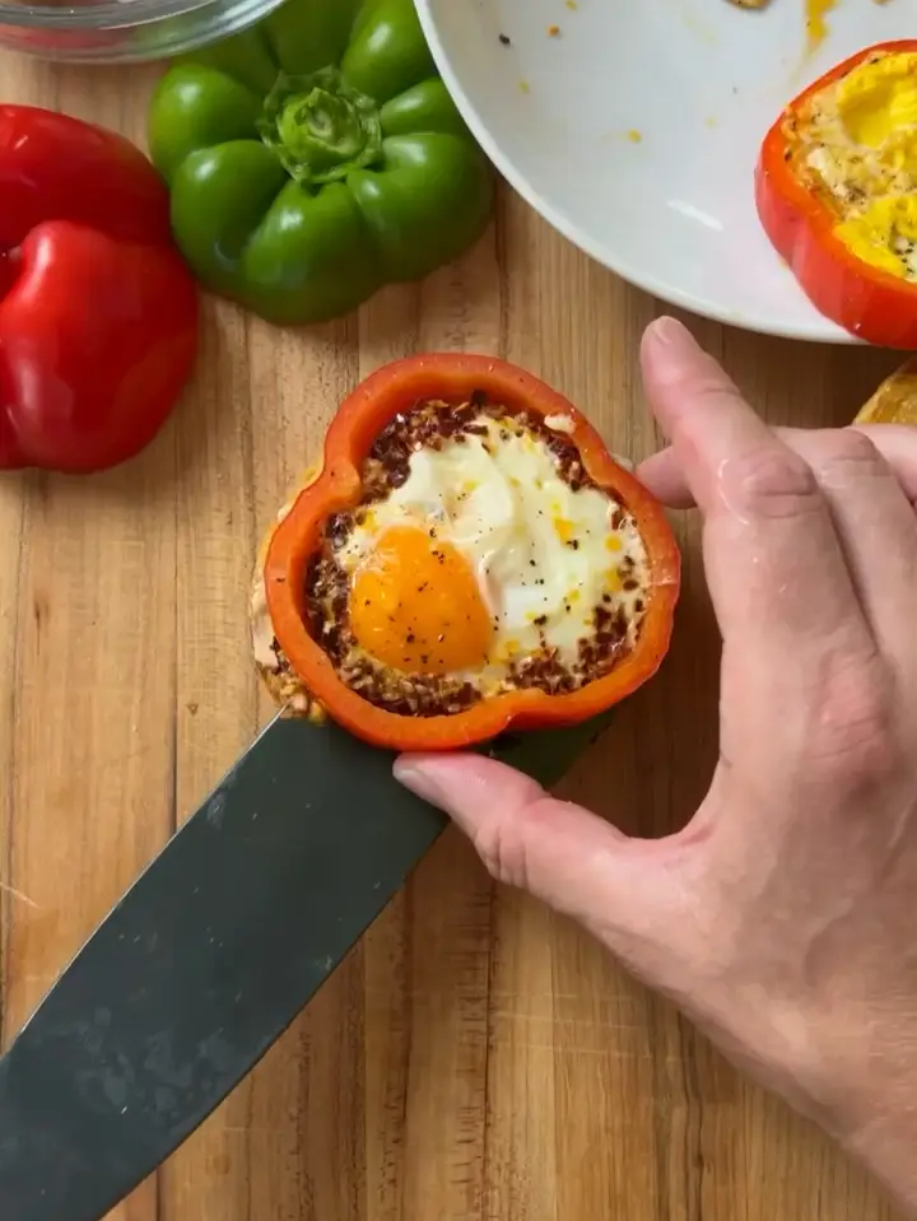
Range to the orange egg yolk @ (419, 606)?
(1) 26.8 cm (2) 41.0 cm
2

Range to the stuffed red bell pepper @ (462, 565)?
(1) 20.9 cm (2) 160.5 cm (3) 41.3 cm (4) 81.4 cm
3

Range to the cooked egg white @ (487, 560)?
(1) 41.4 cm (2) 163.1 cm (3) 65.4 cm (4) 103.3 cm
1

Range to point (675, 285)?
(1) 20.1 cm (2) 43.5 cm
2

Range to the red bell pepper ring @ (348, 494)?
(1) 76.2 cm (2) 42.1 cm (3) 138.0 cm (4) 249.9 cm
2

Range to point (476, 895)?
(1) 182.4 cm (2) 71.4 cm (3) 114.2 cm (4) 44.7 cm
4

